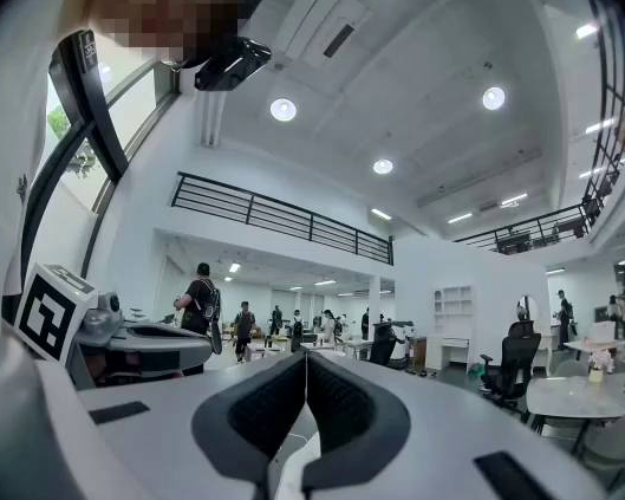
[request] Camera-to-point at (238, 140) range? No need to be exact.
[reply] 13 ft
[request] What is the depth value of the point at (415, 303)? No need to be exact.
[reply] 14 ft
[request] From this vantage point, how far off is the point at (186, 252)? No need to be exact.
[reply] 16 ft
[request] Report the point-to-point distance between the point at (186, 252) and the point at (225, 296). No need to be exact.
[reply] 9 ft
[request] What's the 3D distance the point at (412, 200) to the point at (415, 303)? No need to be exact.
[reply] 16 ft
[request] What is the Euclidean distance between the point at (238, 140) and the point at (457, 320)? No need to be exact.
[reply] 22 ft
[request] I'd like the distance from the camera to the point at (262, 312). No need to be exact.
[reply] 24 ft
[request] the depth at the point at (225, 296)? No need to be exact.
[reply] 23 ft
